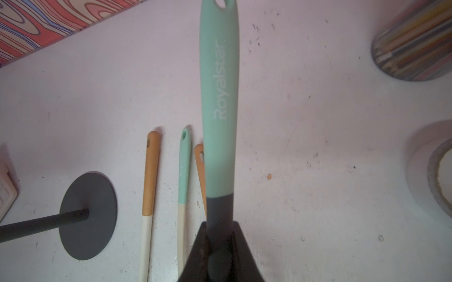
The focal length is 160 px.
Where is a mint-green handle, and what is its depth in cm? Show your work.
Location: (219, 30)
Opposite edges: (201, 98), (237, 98)
Span in pixels = 237 - 201 = 36 px
Actual span: about 1.5 cm
Depth = focal length * actual span / span in pixels = 160 * 1.5 / 36 = 6.7 cm
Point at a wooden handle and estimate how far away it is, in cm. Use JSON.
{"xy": [153, 151], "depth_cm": 26.4}
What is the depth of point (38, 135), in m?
0.388
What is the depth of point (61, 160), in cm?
34.7
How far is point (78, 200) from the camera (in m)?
0.303
